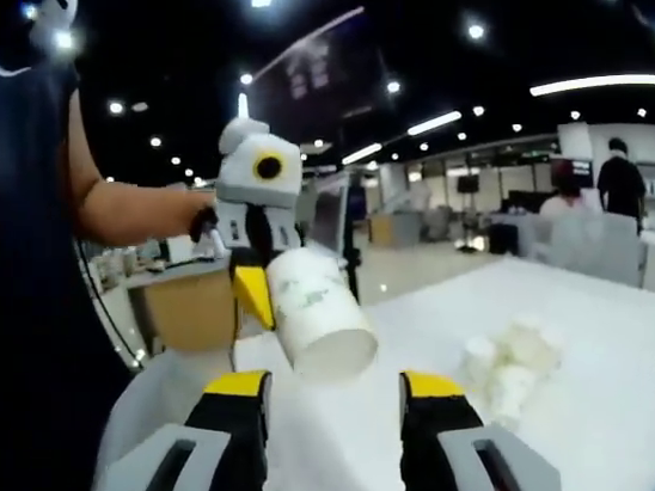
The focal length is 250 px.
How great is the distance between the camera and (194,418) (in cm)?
5.7

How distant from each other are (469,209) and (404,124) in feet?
7.79

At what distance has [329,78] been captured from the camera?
59.1 centimetres

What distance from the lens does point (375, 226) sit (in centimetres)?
575.9

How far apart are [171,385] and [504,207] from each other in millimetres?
5338

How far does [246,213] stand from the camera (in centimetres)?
22.8

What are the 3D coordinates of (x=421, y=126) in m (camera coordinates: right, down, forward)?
(1.820, -2.378, 4.352)

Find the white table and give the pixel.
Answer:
[618,342]

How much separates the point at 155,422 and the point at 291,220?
27.9cm

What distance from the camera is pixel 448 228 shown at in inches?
216.06

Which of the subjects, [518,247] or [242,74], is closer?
[242,74]

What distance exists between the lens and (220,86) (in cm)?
253.3

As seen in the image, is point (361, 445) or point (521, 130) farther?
point (521, 130)

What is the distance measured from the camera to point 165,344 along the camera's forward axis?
176.1 cm

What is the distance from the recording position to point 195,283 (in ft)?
5.81

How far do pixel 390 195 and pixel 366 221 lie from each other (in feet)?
2.90

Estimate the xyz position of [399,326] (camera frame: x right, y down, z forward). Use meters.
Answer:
(0.180, 0.200, 0.588)

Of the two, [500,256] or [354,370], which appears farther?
[500,256]

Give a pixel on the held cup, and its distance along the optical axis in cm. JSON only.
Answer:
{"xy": [319, 312], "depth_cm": 13.4}
